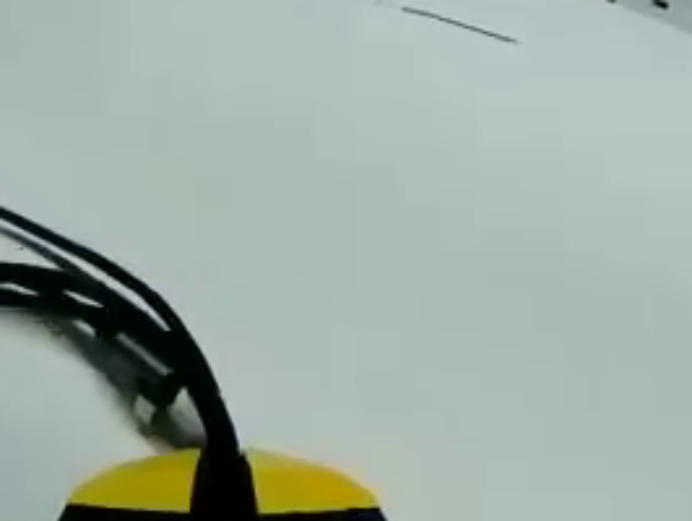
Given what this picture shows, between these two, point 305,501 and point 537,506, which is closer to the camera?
point 305,501

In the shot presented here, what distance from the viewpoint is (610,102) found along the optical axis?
403 millimetres

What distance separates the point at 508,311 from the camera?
0.195 meters

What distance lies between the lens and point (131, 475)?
3.72 inches

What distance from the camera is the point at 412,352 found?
0.173m

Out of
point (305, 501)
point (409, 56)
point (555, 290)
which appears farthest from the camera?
point (409, 56)

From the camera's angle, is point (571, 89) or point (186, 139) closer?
point (186, 139)

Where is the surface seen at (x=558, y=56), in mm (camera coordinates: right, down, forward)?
(216, -189, 484)

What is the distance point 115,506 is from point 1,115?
9.95 inches

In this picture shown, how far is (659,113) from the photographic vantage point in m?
0.414

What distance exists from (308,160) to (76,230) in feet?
0.367

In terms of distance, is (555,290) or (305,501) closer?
(305,501)

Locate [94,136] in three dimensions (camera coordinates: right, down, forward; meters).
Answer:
(-0.121, -0.060, 0.243)

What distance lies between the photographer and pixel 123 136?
24.7 centimetres

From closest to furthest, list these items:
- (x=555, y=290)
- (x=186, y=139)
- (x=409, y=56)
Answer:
1. (x=555, y=290)
2. (x=186, y=139)
3. (x=409, y=56)

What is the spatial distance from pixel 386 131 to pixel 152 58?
0.549 feet

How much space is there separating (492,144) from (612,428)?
0.182 m

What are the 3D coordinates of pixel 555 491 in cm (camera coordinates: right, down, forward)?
(6.3, 6.5, 14.1)

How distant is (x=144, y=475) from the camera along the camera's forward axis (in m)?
0.096

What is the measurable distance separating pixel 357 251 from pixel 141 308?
84mm

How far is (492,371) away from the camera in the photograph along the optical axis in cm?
17.3

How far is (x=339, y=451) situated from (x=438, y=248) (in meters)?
0.101

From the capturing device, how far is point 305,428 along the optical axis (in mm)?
145
